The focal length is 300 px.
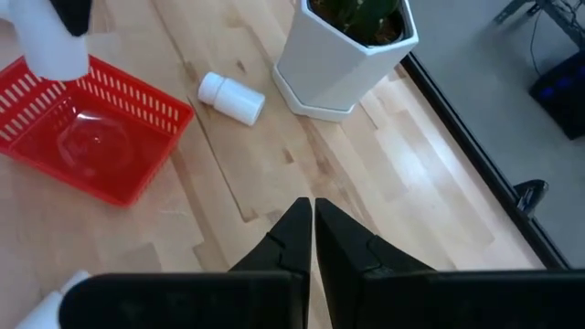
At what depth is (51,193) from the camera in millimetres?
272

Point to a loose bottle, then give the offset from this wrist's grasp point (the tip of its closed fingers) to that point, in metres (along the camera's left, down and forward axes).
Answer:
(233, 98), offset (0.075, -0.091, 0.225)

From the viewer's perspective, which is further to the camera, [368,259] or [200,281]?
[368,259]

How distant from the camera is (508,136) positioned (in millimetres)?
1976

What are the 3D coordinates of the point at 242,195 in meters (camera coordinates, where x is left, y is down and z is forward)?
(0.053, 0.035, 0.326)

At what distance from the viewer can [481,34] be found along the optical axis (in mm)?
2444

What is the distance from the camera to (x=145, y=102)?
0.984 feet

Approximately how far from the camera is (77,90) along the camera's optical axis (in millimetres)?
313

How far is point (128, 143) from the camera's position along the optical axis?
31.0 centimetres

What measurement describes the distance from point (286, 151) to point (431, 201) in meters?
0.210

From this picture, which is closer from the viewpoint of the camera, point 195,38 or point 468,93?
point 195,38

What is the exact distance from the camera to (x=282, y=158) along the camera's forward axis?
1.183 ft

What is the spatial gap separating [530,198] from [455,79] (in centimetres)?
194.8

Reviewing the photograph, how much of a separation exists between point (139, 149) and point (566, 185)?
254.3 centimetres

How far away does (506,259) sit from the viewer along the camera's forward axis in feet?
1.308

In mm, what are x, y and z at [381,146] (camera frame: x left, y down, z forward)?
(-127, -23, 416)

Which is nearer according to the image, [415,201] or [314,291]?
[314,291]

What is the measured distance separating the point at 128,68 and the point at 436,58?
2247mm

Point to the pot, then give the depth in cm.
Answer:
(343, 58), 29.2 cm
